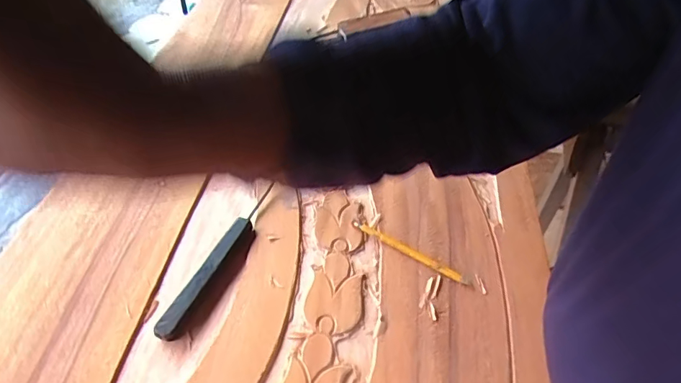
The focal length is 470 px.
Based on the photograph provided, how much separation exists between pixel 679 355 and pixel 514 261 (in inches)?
9.95

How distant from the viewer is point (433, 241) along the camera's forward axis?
52.3cm

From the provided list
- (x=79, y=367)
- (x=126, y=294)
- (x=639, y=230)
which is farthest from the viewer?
(x=126, y=294)

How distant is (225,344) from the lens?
0.447 m

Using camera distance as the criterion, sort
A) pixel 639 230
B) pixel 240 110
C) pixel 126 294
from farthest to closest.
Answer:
pixel 126 294, pixel 639 230, pixel 240 110

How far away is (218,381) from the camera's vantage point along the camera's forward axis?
0.422m

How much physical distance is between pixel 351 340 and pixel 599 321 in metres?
0.215

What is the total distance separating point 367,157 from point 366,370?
0.247 m

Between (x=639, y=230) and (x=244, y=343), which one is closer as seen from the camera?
(x=639, y=230)

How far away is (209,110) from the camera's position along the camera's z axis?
18.2cm

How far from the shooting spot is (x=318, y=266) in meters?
0.505

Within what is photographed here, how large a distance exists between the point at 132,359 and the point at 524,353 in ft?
1.189

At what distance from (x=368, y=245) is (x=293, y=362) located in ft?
0.504

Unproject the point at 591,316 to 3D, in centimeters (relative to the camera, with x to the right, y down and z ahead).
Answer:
(17.9, 8.9, 33.4)

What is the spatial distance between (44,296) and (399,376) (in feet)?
1.174

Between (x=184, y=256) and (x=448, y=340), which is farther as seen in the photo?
(x=184, y=256)

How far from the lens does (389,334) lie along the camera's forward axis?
0.446 metres

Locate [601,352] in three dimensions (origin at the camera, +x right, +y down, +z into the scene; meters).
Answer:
(0.179, 0.110, 0.321)

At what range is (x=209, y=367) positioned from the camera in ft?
1.416

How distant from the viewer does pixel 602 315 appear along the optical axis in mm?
320

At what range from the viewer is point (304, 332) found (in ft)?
1.487

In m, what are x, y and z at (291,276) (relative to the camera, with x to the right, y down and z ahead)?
(-0.052, 0.091, 0.498)

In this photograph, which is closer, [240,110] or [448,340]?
[240,110]
